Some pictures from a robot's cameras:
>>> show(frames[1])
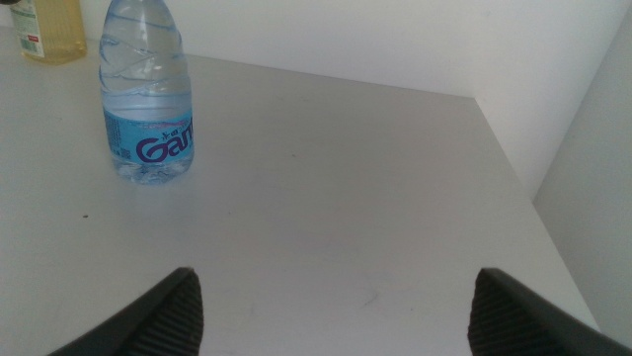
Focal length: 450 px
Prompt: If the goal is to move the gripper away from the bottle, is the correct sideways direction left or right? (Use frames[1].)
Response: right

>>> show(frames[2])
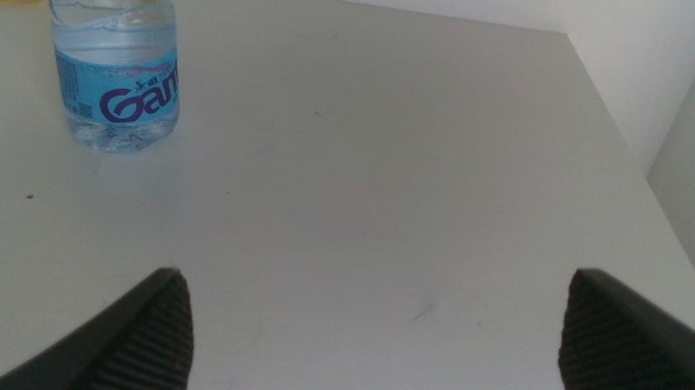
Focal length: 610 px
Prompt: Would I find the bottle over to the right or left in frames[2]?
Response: left

